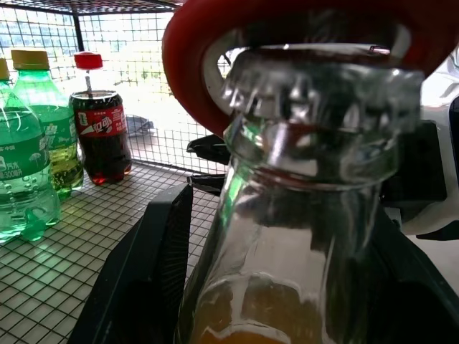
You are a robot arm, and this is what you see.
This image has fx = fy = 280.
i wonder if the cap at (x=26, y=59) is wider than 4.3 centimetres
Reply YES or NO.
=> NO.
I'm trying to figure out if the dark cola bottle or the cap at (x=26, y=59) is closer to the camera. Which?
=> The cap.
What depth would a depth sensor at the camera report for the red bottle opener in cm?
=> 5.7 centimetres.
